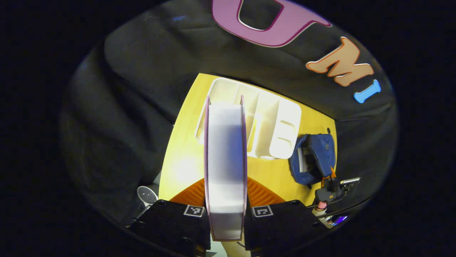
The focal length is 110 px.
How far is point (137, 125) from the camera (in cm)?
46.6
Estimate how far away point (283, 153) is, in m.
0.35
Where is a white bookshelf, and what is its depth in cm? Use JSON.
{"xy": [271, 125], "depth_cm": 39.9}
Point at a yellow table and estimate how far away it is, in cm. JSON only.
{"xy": [185, 168], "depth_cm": 40.1}
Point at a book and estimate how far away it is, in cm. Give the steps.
Position in the image: (226, 168)
Opposite edges: (204, 169), (247, 169)
Apparent span = 247 - 204 = 43 px
True span ≈ 3.9 cm
Distance from the camera = focal length * true span / apparent span = 110 * 3.9 / 43 = 10.0 cm
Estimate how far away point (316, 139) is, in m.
0.45
